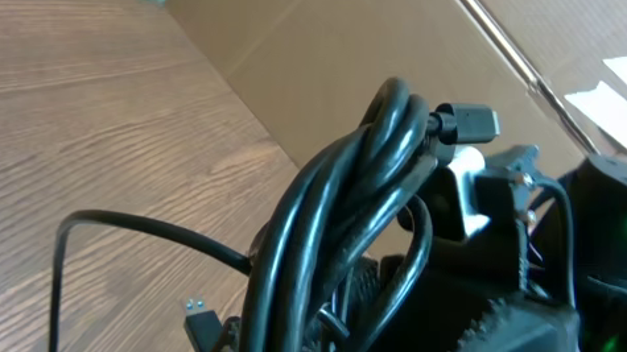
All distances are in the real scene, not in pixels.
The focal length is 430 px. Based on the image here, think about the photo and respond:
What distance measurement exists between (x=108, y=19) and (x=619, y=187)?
2.495 feet

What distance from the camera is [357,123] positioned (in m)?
0.857

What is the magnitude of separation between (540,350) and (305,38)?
0.756 metres

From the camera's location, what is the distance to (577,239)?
24.5 centimetres

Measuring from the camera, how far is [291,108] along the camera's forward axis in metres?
0.889

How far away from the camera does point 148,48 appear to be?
764mm

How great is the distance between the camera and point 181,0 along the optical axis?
0.890 metres

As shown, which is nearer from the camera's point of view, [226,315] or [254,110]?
[226,315]

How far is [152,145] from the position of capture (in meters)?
0.619

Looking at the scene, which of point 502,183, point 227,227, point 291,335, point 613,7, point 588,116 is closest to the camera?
point 291,335

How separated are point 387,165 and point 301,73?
795 mm

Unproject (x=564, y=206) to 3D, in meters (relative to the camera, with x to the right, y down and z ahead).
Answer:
(0.130, 0.016, 0.236)

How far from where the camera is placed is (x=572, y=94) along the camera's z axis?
73.9 cm

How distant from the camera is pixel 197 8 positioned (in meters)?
0.884

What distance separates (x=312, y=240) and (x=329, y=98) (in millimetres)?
795

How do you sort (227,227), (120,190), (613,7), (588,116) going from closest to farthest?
(120,190), (227,227), (613,7), (588,116)

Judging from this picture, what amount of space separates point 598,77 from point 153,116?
70.5cm

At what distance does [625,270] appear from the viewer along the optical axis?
242 mm

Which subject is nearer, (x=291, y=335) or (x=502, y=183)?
(x=291, y=335)

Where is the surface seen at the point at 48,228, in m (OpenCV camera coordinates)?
(-0.280, 0.056, 0.424)

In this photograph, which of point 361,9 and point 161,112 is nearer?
point 161,112

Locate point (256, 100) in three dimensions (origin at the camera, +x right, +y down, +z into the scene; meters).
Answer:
(-0.122, -0.159, 0.907)

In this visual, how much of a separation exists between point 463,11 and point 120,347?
0.711 meters
